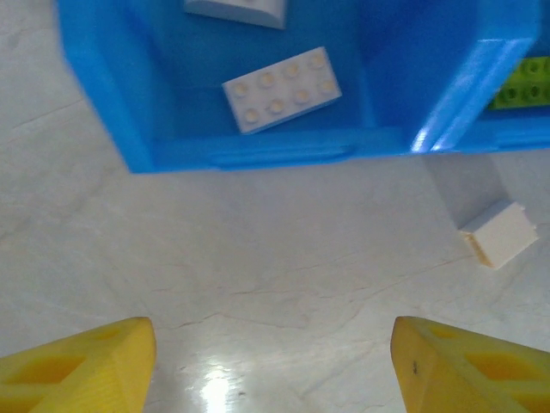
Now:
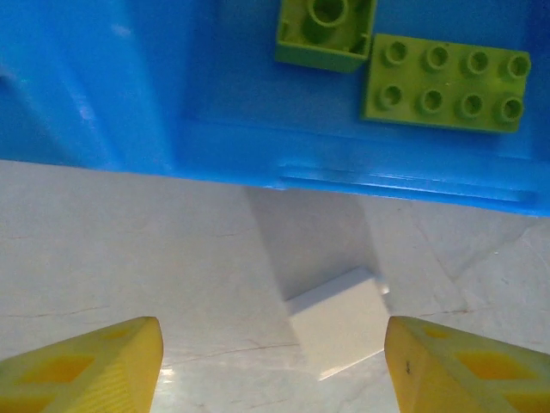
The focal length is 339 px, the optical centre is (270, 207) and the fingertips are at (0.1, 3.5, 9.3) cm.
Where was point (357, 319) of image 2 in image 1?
[511, 228]
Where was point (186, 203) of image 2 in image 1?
[392, 178]
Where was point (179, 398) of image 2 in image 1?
[403, 305]
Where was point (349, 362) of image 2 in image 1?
[506, 259]
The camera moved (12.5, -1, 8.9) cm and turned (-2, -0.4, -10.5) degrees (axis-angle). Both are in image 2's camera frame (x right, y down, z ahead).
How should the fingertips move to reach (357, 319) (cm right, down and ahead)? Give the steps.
Same point in image 1: (511, 228)
Lens distortion: small
Without the rotation = (511, 228) rotated by (2, 0.4, 10.5) degrees = (507, 260)
Disparity in x = 507 - 357 = 150 px
Pixels from centre = 507 - 270 = 237 px
Depth = (focal length * move right - pixels from centre * move ahead) / disparity = (339 * 12.5 - 237 * 8.9) / 150 = (4237.5 - 2109.3) / 150 = 2128.2 / 150 = 14.2 cm
Right of the camera = (x - centre x) * depth / focal length = (357 - 270) * 14.2 / 339 = 3.6 cm
Down from the camera = (y - centre y) * depth / focal length = (319 - 207) * 14.2 / 339 = 4.7 cm
From the fingertips = (right, down, depth) - fingertips = (3.6, 4.7, 14.2) - (0.1, 3.5, 9.3) = (3.5, 1.2, 4.9) cm
Is that point where the fingertips would close? no
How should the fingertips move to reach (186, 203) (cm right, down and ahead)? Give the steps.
Same point in image 1: (392, 178)
Lens distortion: small
Without the rotation = (392, 178) rotated by (2, 0.4, 10.5) degrees = (399, 189)
Disparity in x = 399 - 186 = 213 px
Pixels from centre = 399 - 270 = 129 px
Depth = (focal length * move right - pixels from centre * move ahead) / disparity = (339 * 12.5 - 129 * 8.9) / 213 = (4237.5 - 1148.1) / 213 = 3089.4 / 213 = 14.5 cm
Right of the camera = (x - centre x) * depth / focal length = (186 - 270) * 14.5 / 339 = -3.6 cm
Down from the camera = (y - centre y) * depth / focal length = (203 - 207) * 14.5 / 339 = -0.2 cm
From the fingertips = (right, down, depth) - fingertips = (-3.6, -0.2, 14.5) - (0.1, 3.5, 9.3) = (-3.7, -3.7, 5.2) cm
Is that point where the fingertips would close? no
